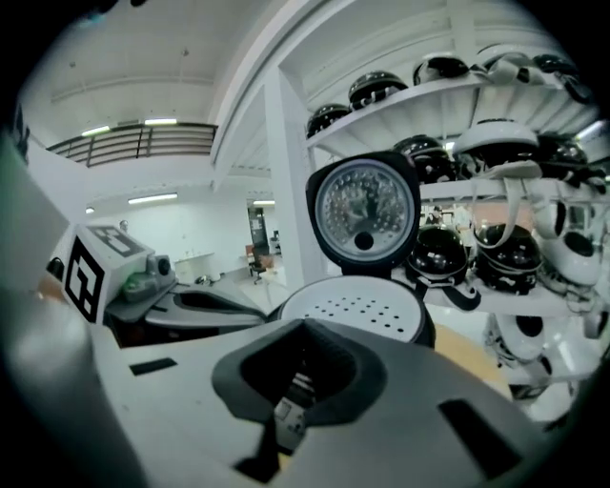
[request] What is the distance between the surface at (180, 250) and the surface at (191, 204), measured point to point in m?
[reply] 1.19 metres
[request] Any idea how far the surface at (361, 119) is from the surface at (194, 252) in m?
[reply] 4.11 metres
[request] Between the surface at (361, 119) and the surface at (180, 250), what's closest to the camera?
[reply] the surface at (361, 119)
